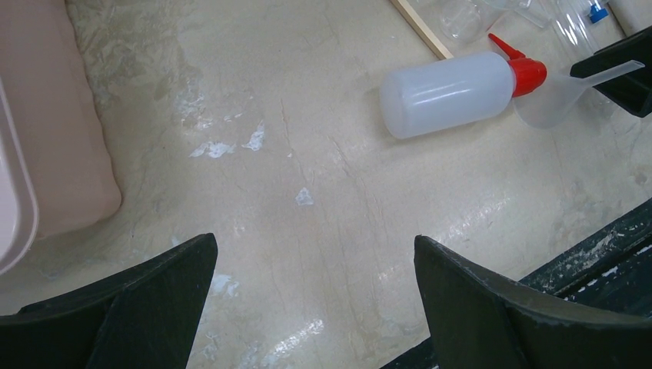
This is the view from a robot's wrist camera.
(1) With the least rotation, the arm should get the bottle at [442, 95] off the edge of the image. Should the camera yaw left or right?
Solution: Left
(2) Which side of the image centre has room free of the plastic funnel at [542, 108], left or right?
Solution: Left
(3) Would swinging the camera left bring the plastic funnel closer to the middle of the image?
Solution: No
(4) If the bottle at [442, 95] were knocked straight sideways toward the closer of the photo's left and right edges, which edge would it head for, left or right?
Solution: Right
